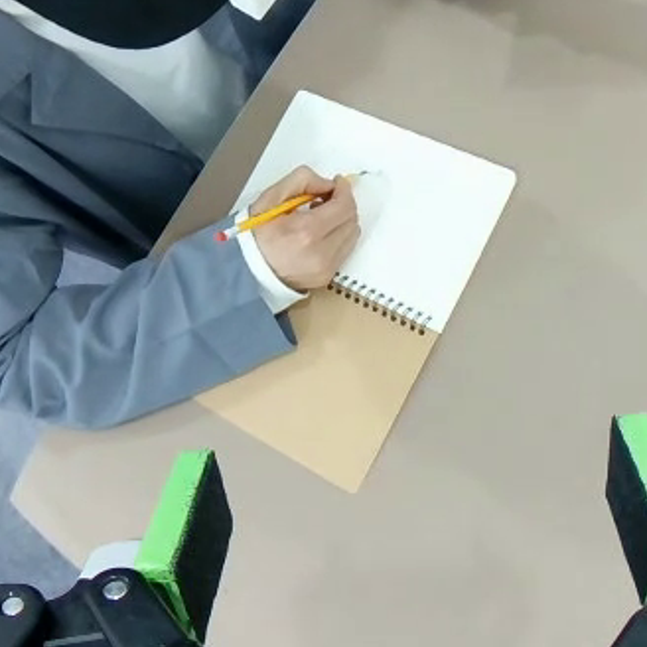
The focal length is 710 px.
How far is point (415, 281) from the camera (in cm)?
55.7
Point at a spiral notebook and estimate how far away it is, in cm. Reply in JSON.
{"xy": [322, 403], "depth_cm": 55.0}
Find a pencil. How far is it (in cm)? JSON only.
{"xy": [273, 214], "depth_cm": 51.6}
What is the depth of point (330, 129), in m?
0.612
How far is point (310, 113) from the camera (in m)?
0.621
